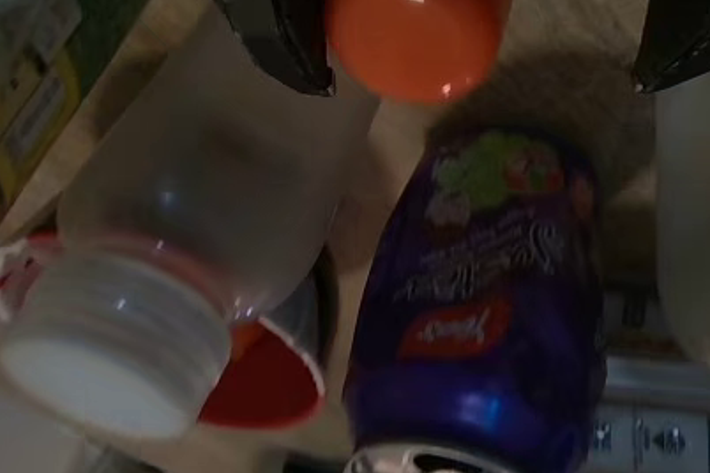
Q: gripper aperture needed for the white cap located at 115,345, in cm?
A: about 4 centimetres
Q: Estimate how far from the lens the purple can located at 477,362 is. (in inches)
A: about 6 inches
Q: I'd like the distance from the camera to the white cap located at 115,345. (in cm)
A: about 12 centimetres
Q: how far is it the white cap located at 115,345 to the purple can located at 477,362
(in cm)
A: about 7 centimetres
